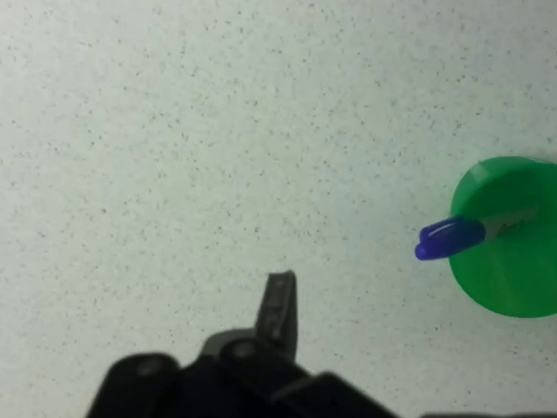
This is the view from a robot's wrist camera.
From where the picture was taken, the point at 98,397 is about 10.4 centimetres away.
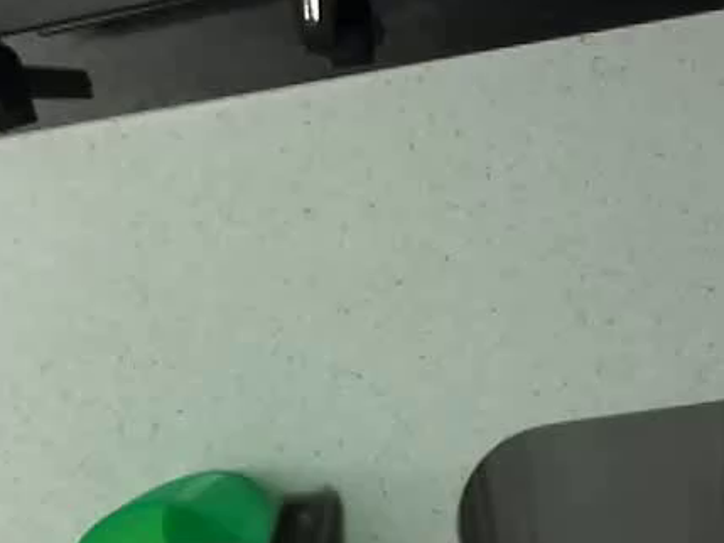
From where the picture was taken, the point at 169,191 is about 50.8 centimetres away.
